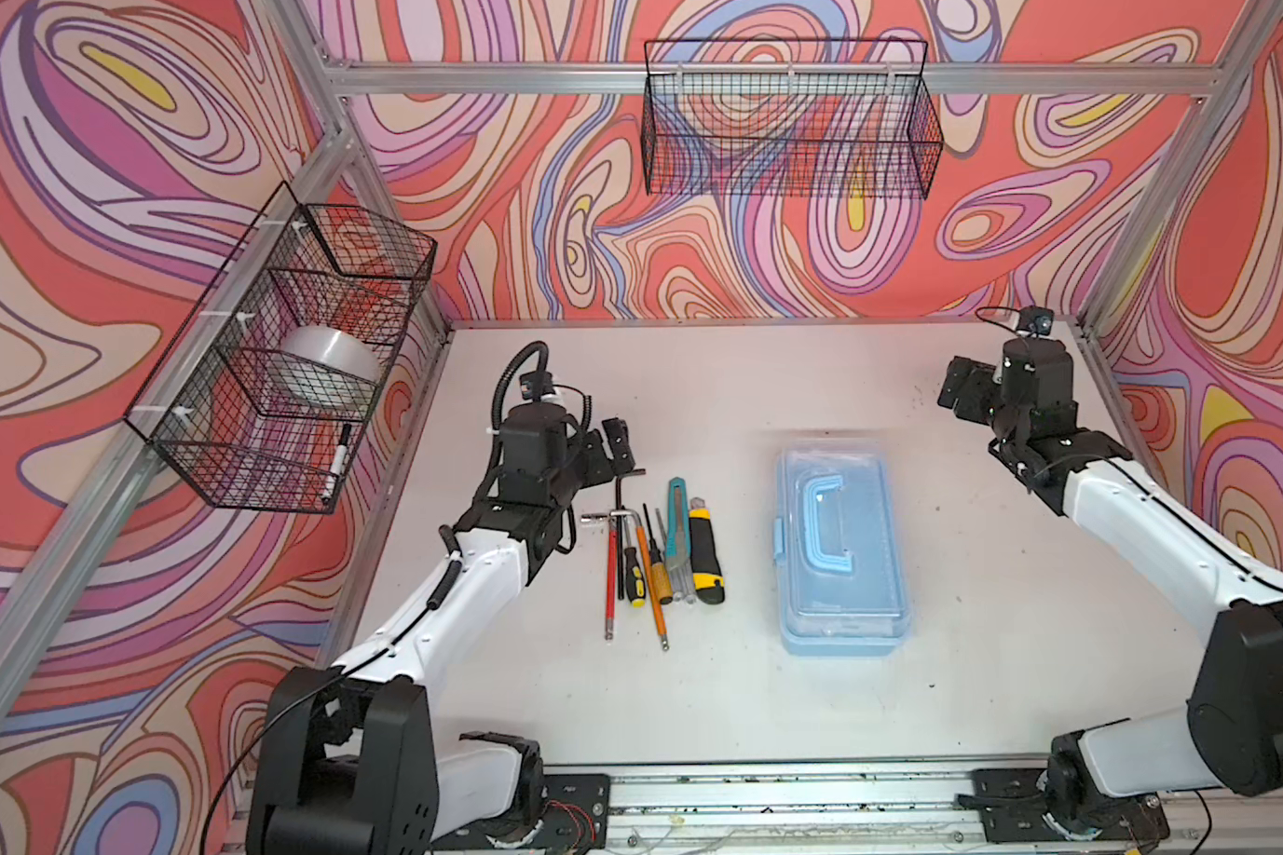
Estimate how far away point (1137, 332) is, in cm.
116.1
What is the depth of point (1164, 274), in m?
1.081
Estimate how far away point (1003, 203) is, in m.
1.110
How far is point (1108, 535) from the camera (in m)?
0.580
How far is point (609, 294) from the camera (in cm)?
123.7
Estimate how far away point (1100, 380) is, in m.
1.188
